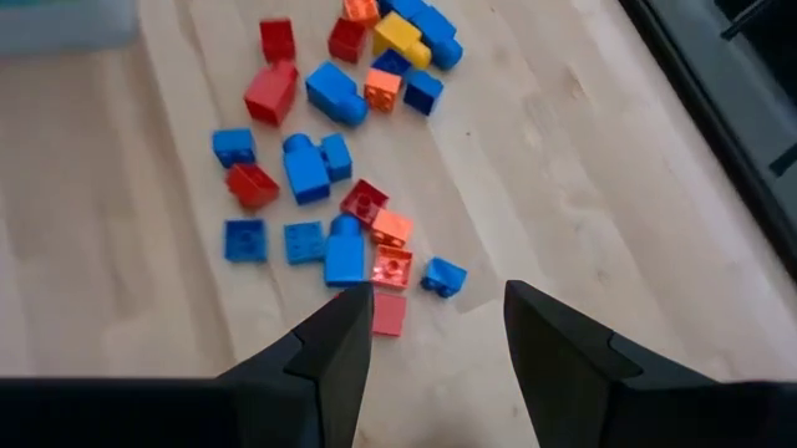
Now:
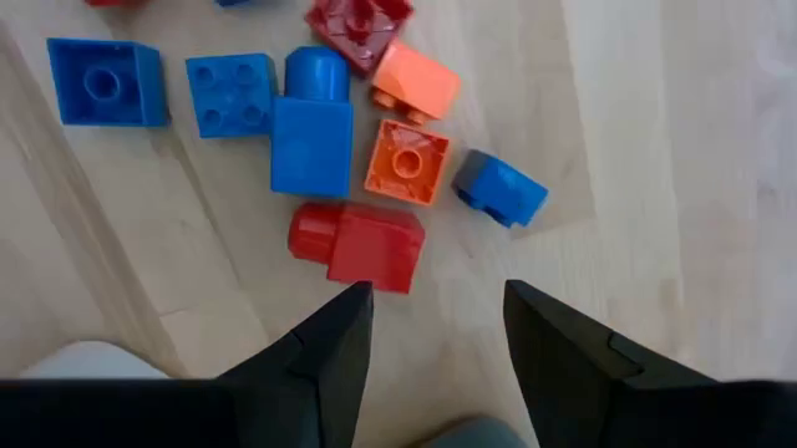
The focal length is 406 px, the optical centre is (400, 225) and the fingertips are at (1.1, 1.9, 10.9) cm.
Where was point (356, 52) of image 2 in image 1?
[364, 216]
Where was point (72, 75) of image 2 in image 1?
[232, 234]
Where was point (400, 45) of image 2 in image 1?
[384, 211]
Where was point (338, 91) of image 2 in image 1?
[356, 232]
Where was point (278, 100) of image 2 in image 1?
[329, 237]
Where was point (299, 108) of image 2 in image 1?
[339, 239]
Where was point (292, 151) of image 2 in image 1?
[336, 259]
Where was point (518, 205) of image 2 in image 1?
[453, 280]
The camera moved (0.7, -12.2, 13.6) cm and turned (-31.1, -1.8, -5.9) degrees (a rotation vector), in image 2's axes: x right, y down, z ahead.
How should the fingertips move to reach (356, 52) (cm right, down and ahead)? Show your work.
Same point in image 1: (364, 216)
Lens distortion: small
With the camera's turn undone = (364, 216) rotated by (31.1, 1.8, 5.9) degrees = (386, -36)
Shift in y = -36 - 52 = -88 px
Pixels from centre = -36 - 225 = -261 px
Depth = (focal length * move down - pixels from centre * move ahead) / shift = (406 * (-12.2) - (-261) * 13.6) / (-88) = (-4953.2 - (-3549.6)) / (-88) = -1403.6 / (-88) = 15.9 cm
Right of the camera = (x - centre x) * depth / focal length = (356 - 400) * 15.9 / 406 = -1.7 cm
Down from the camera = (y - centre y) * depth / focal length = (52 - 225) * 15.9 / 406 = -6.8 cm
Offset = (right, down, depth) - fingertips = (-1.7, -6.8, 15.9) - (1.1, 1.9, 10.9) = (-2.8, -8.7, 5.0) cm
Between the fingers? no
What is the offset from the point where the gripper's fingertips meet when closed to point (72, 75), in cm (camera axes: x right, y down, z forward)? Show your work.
Same point in image 1: (232, 234)
Lens distortion: small
With the camera's turn undone = (232, 234) rotated by (31.1, 1.8, 5.9) degrees = (233, -27)
Shift in x = 233 - 72 = 161 px
Pixels from centre = 233 - 400 = -167 px
Depth = (focal length * move right - pixels from centre * move ahead) / shift = (406 * 0.7 - (-167) * 13.6) / 161 = (284.2 - (-2271.2)) / 161 = 2555.4 / 161 = 15.9 cm
Right of the camera: about -13.1 cm
Down from the camera: about -6.0 cm
Offset = (right, down, depth) - fingertips = (-13.1, -6.0, 15.9) - (1.1, 1.9, 10.9) = (-14.2, -7.9, 5.0) cm
Between the fingers? no
